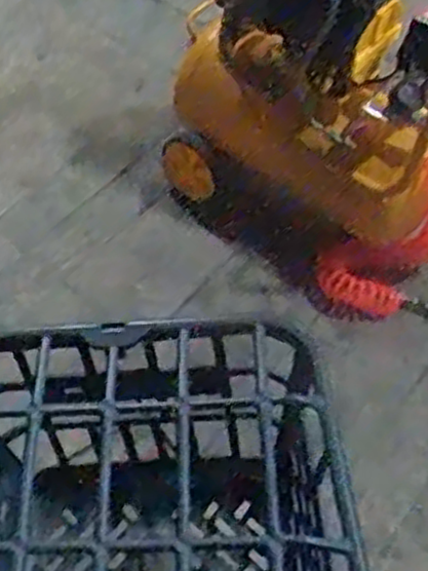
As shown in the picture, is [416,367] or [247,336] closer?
[247,336]

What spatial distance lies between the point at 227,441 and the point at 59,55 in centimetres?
125.4

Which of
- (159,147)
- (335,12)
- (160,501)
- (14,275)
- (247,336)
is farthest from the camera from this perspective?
(159,147)

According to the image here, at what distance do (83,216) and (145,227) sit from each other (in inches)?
4.63

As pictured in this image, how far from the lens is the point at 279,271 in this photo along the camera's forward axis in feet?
4.778

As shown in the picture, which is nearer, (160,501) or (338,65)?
(160,501)

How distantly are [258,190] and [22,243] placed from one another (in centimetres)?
43.5

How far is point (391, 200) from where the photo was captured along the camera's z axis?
1328 mm

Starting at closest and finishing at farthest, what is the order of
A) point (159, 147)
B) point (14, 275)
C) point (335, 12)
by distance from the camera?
1. point (335, 12)
2. point (14, 275)
3. point (159, 147)

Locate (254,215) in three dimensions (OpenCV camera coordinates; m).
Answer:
(0.072, -0.128, 1.460)

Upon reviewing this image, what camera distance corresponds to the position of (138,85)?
5.035 feet

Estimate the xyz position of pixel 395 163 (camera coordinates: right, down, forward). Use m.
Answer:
(0.282, -0.190, 1.272)

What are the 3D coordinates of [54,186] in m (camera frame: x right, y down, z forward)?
(-0.286, -0.178, 1.410)

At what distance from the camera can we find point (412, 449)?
1300 millimetres

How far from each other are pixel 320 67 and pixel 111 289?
1.643 ft

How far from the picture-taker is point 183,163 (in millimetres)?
1481

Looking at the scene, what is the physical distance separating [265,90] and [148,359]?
874 millimetres

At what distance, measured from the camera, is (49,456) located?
65.3 cm

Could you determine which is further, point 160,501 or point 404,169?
point 404,169

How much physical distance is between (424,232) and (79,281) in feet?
1.893

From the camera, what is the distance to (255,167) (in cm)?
144.6

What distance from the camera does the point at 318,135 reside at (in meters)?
1.341

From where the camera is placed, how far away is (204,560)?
24.64 inches
